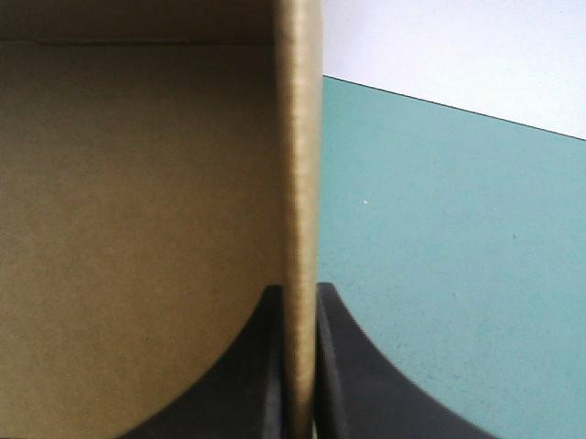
The camera's distance to the surface at (x=432, y=305) comes out to 41 centimeters.
The camera is separated from the surface at (x=515, y=410) by 37 centimeters.
The surface at (x=265, y=394) sits 7 centimeters from the camera.
The surface at (x=547, y=224) appears at a camera distance of 44 centimeters.
The depth of the surface at (x=354, y=392) is 7 centimeters.
From the viewpoint of this photo, the surface at (x=410, y=329) is 40 centimeters away.
From the look of it, the surface at (x=503, y=202) is 45 centimeters from the camera.
